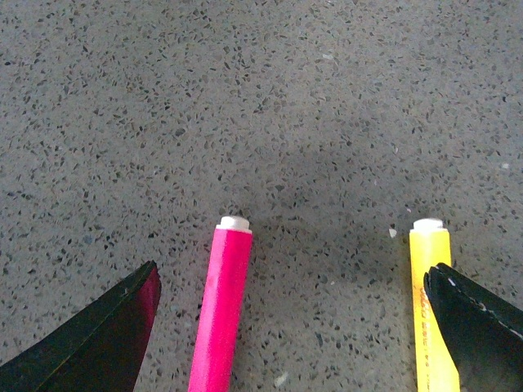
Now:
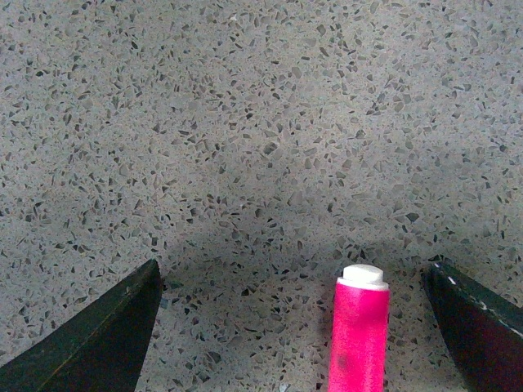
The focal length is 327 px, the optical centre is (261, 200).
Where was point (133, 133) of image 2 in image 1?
[78, 114]
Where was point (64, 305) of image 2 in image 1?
[11, 240]
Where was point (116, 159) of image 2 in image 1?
[63, 132]
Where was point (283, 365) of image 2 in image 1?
[175, 289]
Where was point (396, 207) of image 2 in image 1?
[267, 179]
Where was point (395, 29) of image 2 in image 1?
[279, 54]
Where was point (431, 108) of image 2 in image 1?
[298, 111]
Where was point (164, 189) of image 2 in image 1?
[98, 156]
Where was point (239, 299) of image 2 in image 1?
[146, 239]
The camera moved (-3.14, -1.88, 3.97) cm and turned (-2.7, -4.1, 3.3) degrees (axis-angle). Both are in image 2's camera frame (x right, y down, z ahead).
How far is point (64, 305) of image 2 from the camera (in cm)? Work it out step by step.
In image 1: (11, 240)
Lens distortion: small
Without the rotation = (11, 240) rotated by (2.7, 4.1, -3.3) degrees = (49, 236)
Parallax in y = 236 - 305 = -69 px
Pixels from centre = 236 - 200 = 36 px
Depth = (focal length · move down - pixels from centre · move ahead) / parallax = (327 · (-1.88) - 36 · 3.97) / (-69) = (-614.76 - 142.92) / (-69) = -757.68 / (-69) = 11.0 cm
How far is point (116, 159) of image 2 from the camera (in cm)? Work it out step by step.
In image 1: (63, 132)
Lens distortion: small
Without the rotation = (63, 132) rotated by (2.7, 4.1, -3.3) degrees = (88, 129)
Parallax in y = 129 - 159 = -30 px
Pixels from centre = 129 - 200 = -71 px
Depth = (focal length · move down - pixels from centre · move ahead) / parallax = (327 · (-1.88) - (-71) · 3.97) / (-30) = (-614.76 - (-281.87)) / (-30) = -332.89 / (-30) = 11.1 cm
